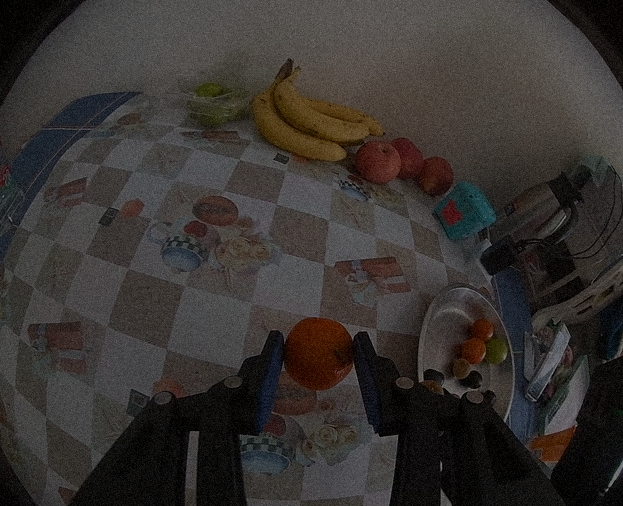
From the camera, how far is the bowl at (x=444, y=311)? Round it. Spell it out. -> twenty-nine centimetres
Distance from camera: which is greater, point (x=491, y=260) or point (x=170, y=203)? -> point (x=491, y=260)
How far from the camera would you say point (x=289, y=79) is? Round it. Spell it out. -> twenty-eight centimetres
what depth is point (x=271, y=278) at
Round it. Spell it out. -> twenty-three centimetres
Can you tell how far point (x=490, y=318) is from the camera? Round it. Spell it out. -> thirty centimetres
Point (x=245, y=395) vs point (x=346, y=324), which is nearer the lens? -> point (x=245, y=395)
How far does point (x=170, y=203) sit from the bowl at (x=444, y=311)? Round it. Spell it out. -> thirty-seven centimetres
